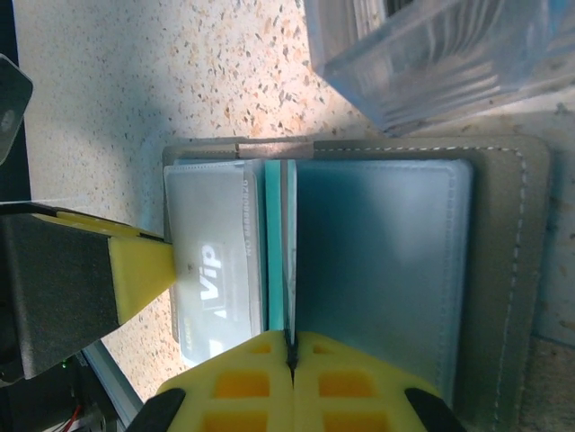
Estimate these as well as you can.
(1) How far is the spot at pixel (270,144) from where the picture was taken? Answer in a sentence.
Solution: The camera's distance to the spot at pixel (270,144) comes out to 12.8 centimetres.
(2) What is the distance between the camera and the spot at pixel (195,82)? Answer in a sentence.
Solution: Along the camera's viewing axis, the spot at pixel (195,82) is 16.1 centimetres out.
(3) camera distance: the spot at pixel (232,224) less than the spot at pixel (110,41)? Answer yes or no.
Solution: Yes.
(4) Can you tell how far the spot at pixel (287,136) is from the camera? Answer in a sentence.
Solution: The spot at pixel (287,136) has a depth from the camera of 12.2 centimetres.
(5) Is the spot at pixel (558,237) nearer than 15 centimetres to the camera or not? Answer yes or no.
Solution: Yes.
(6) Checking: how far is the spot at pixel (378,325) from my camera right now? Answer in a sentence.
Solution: The scene depth at the spot at pixel (378,325) is 9.6 centimetres.
